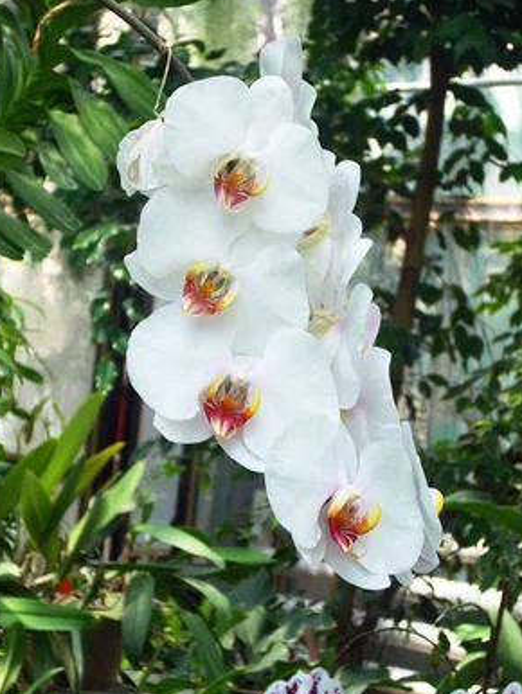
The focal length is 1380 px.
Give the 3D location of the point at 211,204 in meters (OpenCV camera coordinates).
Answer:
(-0.02, -0.06, 0.55)

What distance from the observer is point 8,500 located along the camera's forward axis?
2.33 meters

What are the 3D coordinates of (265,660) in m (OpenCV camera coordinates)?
(0.01, 0.51, 2.23)

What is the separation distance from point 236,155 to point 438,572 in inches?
120

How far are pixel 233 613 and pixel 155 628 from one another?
362 mm

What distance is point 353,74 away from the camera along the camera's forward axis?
312 cm

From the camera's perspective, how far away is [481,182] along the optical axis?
3140mm

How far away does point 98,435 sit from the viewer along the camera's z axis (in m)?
4.72

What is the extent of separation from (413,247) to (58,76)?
51.9 inches

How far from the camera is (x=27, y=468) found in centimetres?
233

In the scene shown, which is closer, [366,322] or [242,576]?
[366,322]

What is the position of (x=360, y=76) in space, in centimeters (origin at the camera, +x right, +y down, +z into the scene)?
(23, -61, 311)

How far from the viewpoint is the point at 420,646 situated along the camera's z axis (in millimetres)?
3769

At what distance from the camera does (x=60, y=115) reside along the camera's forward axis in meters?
1.63

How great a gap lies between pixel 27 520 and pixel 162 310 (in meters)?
1.75

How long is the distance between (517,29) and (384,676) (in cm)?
128

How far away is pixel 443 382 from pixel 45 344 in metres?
1.60

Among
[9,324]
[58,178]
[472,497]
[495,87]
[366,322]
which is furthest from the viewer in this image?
[495,87]

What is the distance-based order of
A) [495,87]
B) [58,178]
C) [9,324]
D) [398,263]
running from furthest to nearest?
[495,87] > [398,263] > [9,324] > [58,178]

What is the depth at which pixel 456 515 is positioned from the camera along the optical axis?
2.53 m

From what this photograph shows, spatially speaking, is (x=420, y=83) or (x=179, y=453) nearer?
(x=179, y=453)

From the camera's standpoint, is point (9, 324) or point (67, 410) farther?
point (67, 410)

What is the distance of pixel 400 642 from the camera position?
3714 mm
